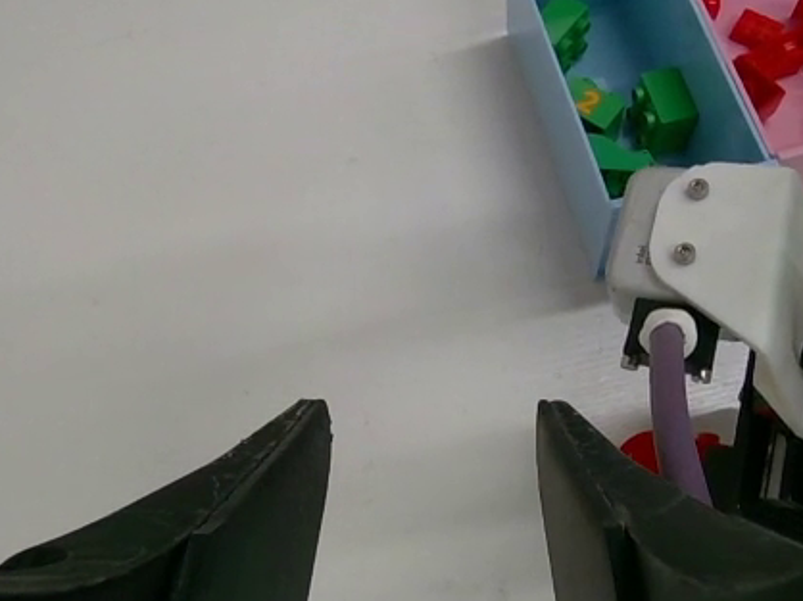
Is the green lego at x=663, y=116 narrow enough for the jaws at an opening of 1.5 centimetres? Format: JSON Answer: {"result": false}
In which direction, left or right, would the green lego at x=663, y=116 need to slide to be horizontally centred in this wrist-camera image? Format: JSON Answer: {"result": "left"}
